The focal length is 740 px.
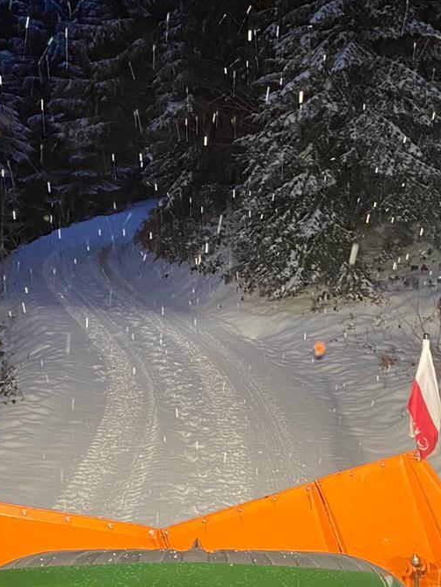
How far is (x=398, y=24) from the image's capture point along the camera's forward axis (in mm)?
17062

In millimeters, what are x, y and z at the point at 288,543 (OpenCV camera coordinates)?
(416, 1523, 4383)

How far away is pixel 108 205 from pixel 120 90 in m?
11.9

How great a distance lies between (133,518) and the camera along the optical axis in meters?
7.76

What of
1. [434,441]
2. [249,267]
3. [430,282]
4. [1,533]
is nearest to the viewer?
[1,533]

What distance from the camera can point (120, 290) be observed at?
93.4 feet

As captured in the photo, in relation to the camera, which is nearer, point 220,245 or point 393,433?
point 393,433

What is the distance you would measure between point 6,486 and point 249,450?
306 centimetres

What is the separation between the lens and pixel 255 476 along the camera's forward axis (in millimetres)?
8744

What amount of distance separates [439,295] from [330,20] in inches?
266

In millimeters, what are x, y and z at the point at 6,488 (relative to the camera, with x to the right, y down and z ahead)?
(-2553, 2354, 8849)

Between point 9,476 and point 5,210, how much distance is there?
100ft

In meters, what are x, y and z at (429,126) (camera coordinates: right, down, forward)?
(4.93, -3.89, 17.43)

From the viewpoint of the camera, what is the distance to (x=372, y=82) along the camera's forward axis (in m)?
17.3

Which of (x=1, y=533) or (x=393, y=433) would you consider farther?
(x=393, y=433)

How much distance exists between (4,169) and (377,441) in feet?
86.1

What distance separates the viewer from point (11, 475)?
30.6 feet

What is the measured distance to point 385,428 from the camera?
11006 mm

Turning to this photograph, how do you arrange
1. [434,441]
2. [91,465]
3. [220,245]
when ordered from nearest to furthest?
1. [434,441]
2. [91,465]
3. [220,245]

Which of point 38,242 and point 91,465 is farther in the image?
point 38,242

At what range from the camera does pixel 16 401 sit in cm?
1298

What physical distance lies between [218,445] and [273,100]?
35.2ft

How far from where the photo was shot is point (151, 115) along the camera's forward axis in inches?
1410
